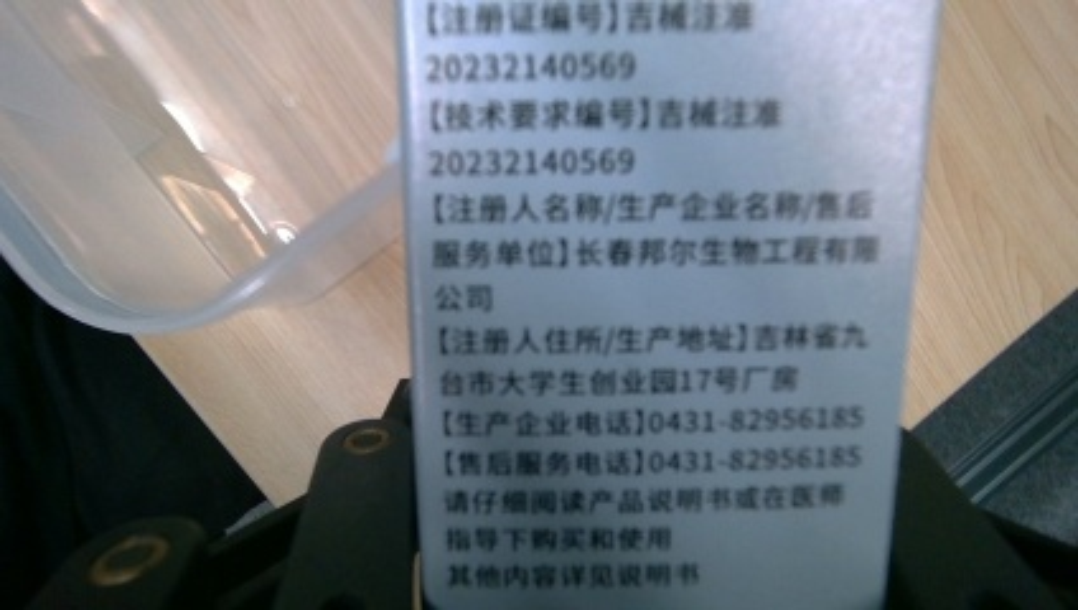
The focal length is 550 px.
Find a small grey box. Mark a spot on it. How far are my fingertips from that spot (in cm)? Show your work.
Where the fingertips would meet: pixel (581, 336), depth ≈ 11.2 cm
Small grey box: pixel (662, 293), depth ≈ 5.5 cm
Forward = object depth - fingertip depth = 5.5 - 11.2 = -5.7 cm
Right of the fingertips ≈ 0.3 cm
Down from the fingertips ≈ -0.8 cm
Straight-line distance = √(forward² + right² + down²) = √((-5.7)² + 0.3² + (-0.8)²) = 5.8 cm
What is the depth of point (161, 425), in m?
0.294
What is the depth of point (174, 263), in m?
0.234
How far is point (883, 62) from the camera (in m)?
0.051
